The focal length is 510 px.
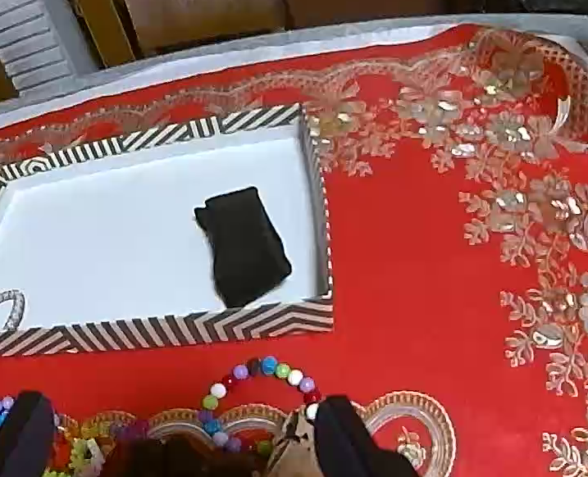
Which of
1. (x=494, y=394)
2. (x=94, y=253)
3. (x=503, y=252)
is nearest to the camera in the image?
(x=494, y=394)

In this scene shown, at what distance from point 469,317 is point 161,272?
9.04 inches

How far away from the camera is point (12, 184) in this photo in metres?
0.49

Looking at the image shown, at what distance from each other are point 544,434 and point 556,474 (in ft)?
0.08

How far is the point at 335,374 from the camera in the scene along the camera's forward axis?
0.30m

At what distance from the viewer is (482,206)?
1.270 ft

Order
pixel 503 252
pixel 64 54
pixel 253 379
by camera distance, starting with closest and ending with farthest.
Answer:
pixel 253 379 → pixel 503 252 → pixel 64 54

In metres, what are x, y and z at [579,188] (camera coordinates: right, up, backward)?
(0.252, 0.046, -0.387)

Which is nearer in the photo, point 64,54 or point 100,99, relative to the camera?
point 100,99

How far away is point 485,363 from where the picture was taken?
0.29m

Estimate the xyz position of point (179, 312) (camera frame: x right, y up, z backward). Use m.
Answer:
(-0.081, -0.053, -0.349)

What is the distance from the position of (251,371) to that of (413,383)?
4.00 inches

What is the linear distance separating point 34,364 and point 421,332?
0.914 ft

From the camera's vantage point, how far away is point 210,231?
38.0 centimetres

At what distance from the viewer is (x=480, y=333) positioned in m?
0.31

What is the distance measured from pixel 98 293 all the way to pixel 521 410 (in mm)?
317

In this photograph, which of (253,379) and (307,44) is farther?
(307,44)

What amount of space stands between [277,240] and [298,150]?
143 millimetres

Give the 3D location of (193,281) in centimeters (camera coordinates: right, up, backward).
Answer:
(-7.4, -3.2, -36.7)

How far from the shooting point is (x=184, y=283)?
367 mm

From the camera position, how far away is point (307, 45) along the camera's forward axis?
64.1 cm

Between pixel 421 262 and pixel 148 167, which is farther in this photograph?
pixel 148 167

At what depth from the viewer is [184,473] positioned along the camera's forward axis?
0.24 metres
